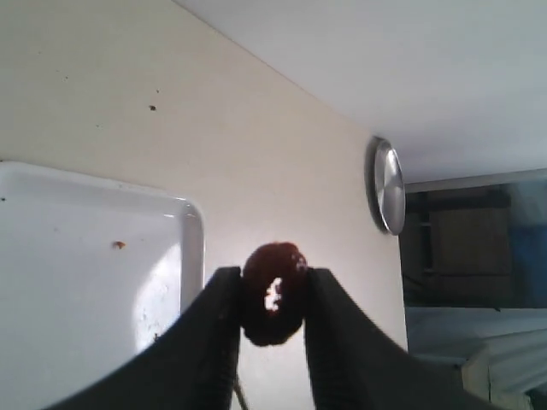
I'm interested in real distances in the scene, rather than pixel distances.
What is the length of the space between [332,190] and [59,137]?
17.35 inches

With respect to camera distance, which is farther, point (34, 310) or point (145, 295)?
point (145, 295)

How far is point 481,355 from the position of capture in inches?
69.50

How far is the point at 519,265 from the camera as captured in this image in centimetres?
333.3

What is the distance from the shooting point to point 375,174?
0.815 meters

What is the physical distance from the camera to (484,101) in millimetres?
667

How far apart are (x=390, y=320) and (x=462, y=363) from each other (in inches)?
42.36

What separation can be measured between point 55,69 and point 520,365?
6.964 feet

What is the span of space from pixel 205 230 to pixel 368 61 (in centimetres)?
29.4

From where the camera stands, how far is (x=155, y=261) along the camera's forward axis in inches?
13.01

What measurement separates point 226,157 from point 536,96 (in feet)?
1.691

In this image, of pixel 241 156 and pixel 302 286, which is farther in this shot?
pixel 241 156

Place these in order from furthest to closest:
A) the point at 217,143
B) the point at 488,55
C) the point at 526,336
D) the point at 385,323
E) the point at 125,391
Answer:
1. the point at 526,336
2. the point at 385,323
3. the point at 488,55
4. the point at 217,143
5. the point at 125,391

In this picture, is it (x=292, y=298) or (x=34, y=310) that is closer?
(x=292, y=298)

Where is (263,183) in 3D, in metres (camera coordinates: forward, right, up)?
(0.481, -0.010, 0.003)

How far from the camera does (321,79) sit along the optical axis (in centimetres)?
56.8

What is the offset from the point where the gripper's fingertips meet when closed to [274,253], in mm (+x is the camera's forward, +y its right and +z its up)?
(-5, -1, 13)

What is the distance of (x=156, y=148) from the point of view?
347 mm

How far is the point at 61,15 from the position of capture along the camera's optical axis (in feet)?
0.941

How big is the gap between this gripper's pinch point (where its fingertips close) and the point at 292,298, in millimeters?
11

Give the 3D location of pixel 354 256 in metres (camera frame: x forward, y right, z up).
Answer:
(0.694, 0.135, -0.117)

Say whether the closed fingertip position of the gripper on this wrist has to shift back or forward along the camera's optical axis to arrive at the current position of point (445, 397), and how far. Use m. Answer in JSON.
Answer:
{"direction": "back", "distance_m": 0.058}

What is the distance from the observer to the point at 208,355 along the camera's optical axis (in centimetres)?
7.4

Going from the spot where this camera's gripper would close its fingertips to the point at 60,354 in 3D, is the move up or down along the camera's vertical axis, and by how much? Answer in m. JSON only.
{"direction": "down", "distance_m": 0.071}

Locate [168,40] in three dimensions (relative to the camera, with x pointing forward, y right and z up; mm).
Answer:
(373, -91, 128)

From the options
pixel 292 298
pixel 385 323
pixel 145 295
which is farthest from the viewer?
pixel 385 323

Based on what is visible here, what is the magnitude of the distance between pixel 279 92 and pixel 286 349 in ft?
1.021
